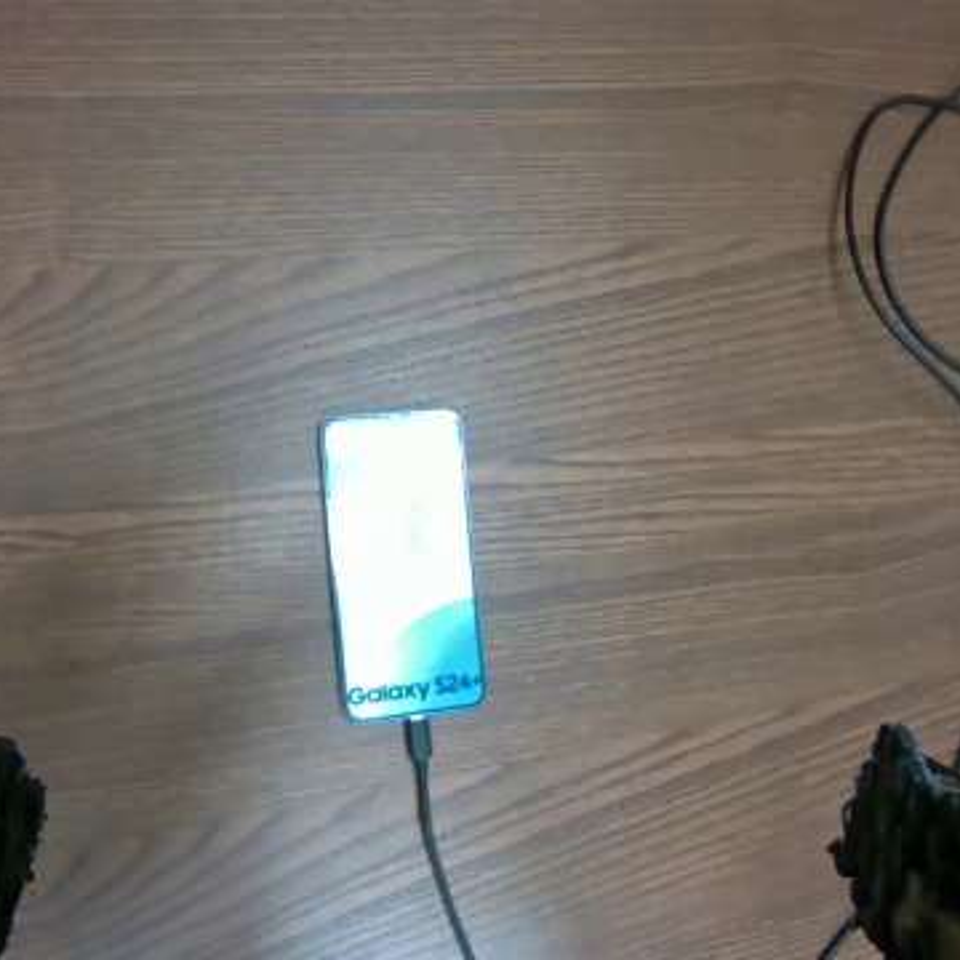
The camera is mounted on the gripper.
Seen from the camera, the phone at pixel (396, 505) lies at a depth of 45.4 centimeters.
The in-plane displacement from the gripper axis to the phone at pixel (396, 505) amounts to 3.1 centimeters left and 13.9 centimeters down.
